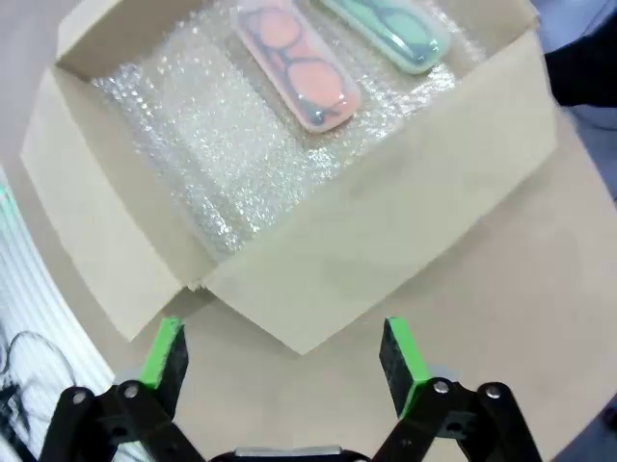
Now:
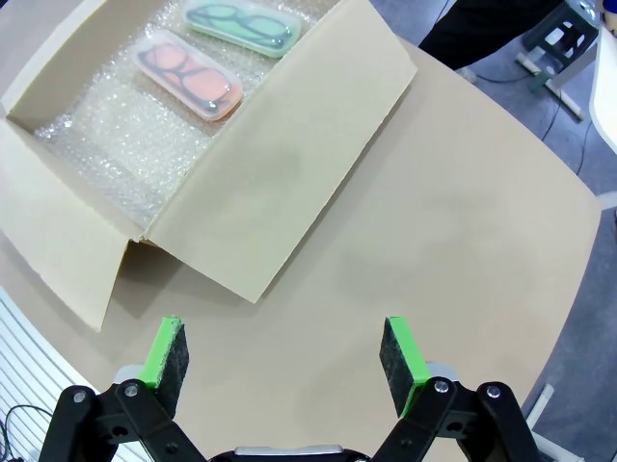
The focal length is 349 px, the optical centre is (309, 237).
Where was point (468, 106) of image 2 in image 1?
[588, 200]
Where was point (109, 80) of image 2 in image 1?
[195, 34]
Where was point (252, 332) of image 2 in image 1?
[290, 376]
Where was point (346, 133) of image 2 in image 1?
[464, 209]
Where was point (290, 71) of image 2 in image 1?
[433, 127]
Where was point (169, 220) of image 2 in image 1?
[236, 276]
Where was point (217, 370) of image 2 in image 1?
[244, 398]
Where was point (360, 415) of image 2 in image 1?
out of view
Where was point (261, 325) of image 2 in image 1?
[302, 372]
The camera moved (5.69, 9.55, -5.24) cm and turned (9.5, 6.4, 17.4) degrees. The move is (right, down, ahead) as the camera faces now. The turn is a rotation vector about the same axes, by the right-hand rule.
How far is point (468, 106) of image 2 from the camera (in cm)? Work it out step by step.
Match in image 1: (588, 200)
Lens distortion: too large to triangulate
Depth ~ 40.5 cm
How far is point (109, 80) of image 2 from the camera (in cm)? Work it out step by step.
Match in image 1: (195, 34)
Lens distortion: too large to triangulate
Depth ~ 37.8 cm
